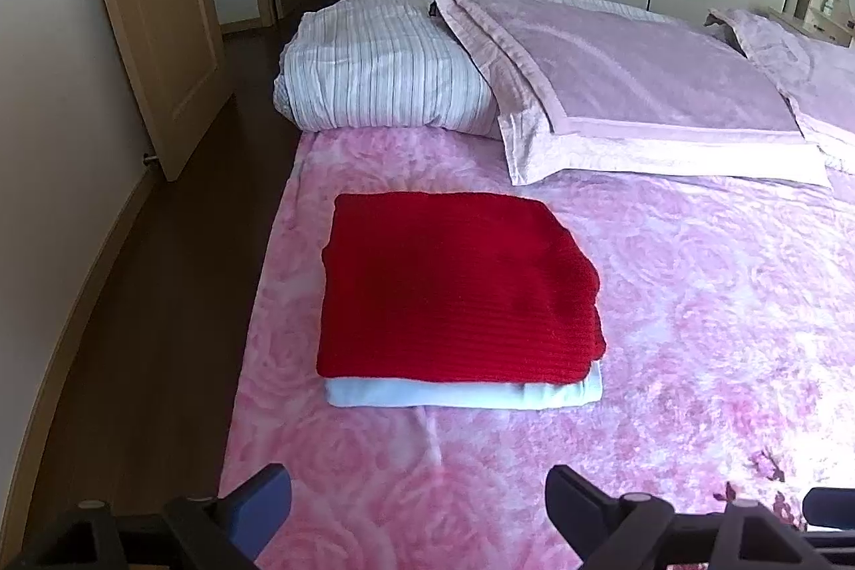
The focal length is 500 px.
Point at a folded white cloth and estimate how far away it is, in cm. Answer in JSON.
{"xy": [462, 394], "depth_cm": 46.3}
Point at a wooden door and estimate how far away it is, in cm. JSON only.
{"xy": [163, 40], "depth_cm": 131.4}
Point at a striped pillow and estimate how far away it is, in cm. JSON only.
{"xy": [382, 73], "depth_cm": 67.9}
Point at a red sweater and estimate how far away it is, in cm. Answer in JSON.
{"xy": [456, 286], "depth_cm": 44.5}
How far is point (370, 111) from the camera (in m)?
0.717
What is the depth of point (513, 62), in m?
0.654
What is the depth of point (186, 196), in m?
1.510
